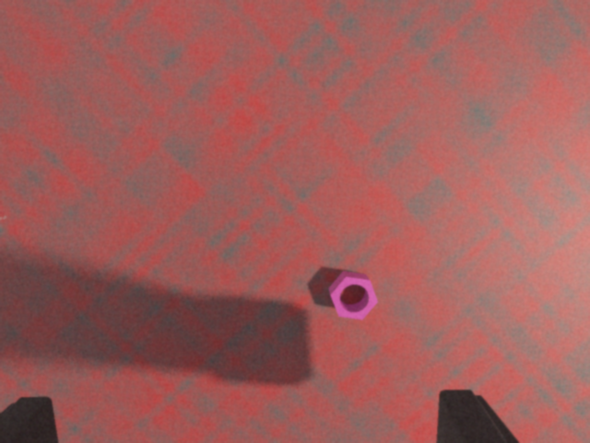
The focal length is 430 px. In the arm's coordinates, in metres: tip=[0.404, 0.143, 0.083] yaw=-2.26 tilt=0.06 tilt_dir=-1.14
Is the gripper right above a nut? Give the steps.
Nut: at (360, 305)
Where the gripper would land: (257, 366)
Gap right in the image ≈ 0.024 m
Gap up in the image ≈ 0.016 m
Image right, in the arm's axes = (cos(yaw), sin(yaw)) = (cos(-2.26), sin(-2.26)) = (-0.636, -0.772)
Image up, in the arm's axes = (-sin(yaw), cos(yaw)) = (0.772, -0.636)
Move = gap right × image right + gap up × image up = 0.024 × (-0.636, -0.772) + 0.016 × (0.772, -0.636) = (-0.003, -0.029) m
Target = tip + move = (0.404, 0.143) + (-0.003, -0.029) = (0.401, 0.114) m
Distance to move = √((-0.003)² + (-0.029)²) = 0.029 m
Lined up (within 0.02 m)? 0.029 ≥ 0.02, so no
